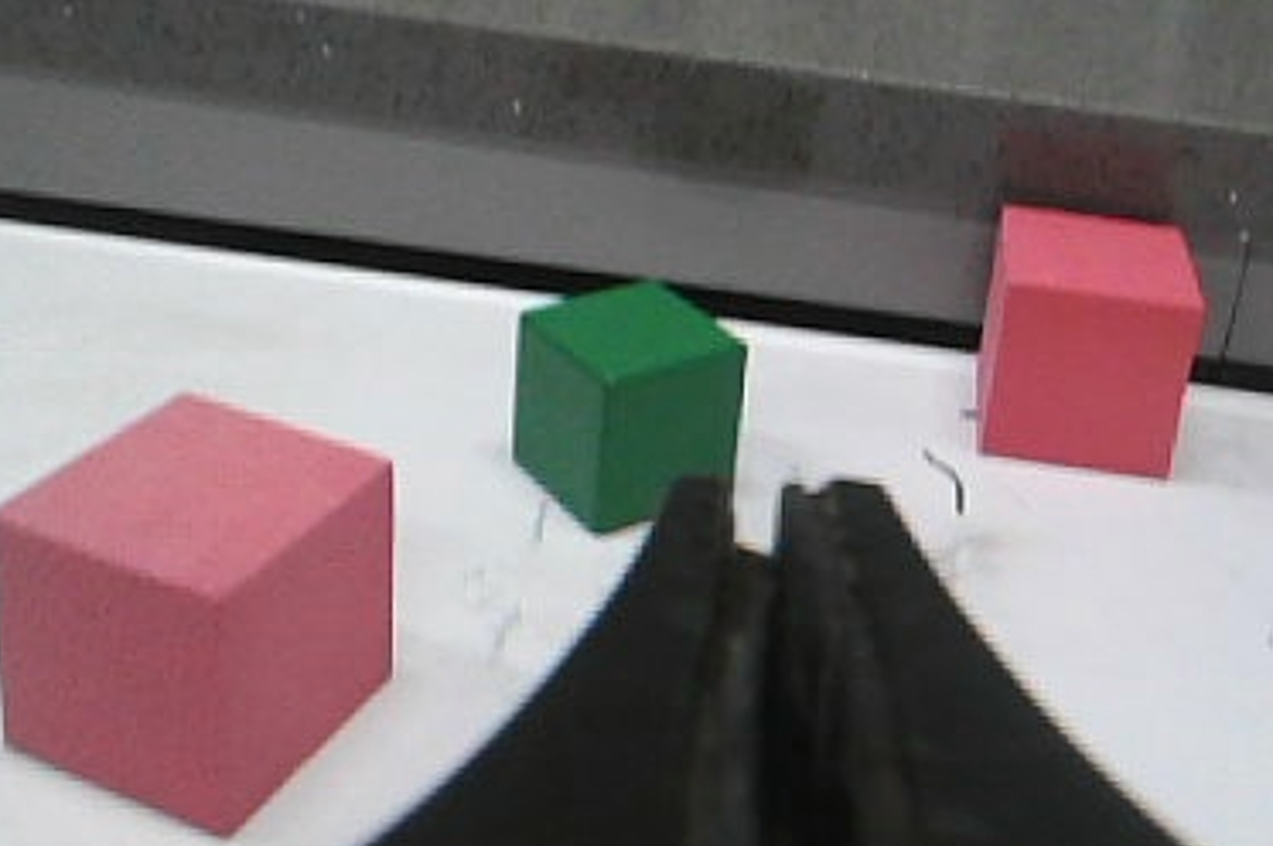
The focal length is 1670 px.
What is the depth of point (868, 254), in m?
0.585
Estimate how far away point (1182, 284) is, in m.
0.513
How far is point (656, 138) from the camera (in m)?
0.576
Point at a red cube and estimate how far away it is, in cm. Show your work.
Pixel: (189, 585)
Endpoints: (125, 792), (248, 412)
Size in pixels = sqrt((248 - 125)**2 + (792 - 412)**2) = 399 px
Actual size ~ 8.3 cm
Depth = focal length * actual size / size in pixels = 1670 * 8.3 / 399 = 34.7 cm
